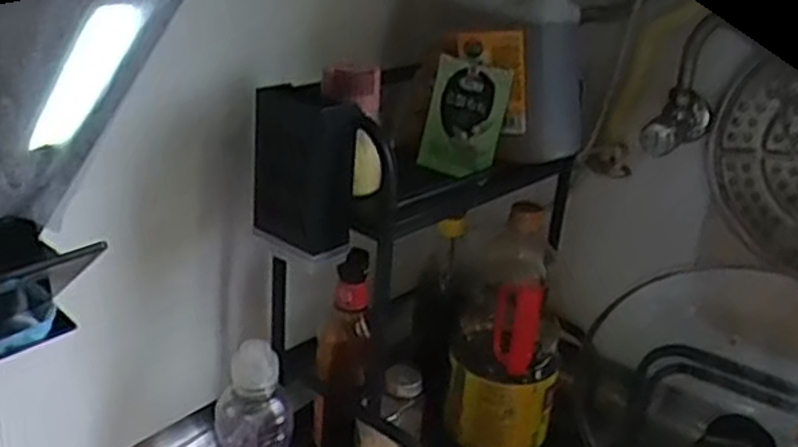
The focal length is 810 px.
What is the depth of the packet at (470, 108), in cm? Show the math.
Opposite edges: (478, 62), (451, 176)
Real size ≈ 11.1 cm
Size in pixels = sqrt((478 - 451)^2 + (176 - 62)^2) = 117 px
Depth = focal length * real size / size in pixels = 810 * 11.1 / 117 = 76.8 cm
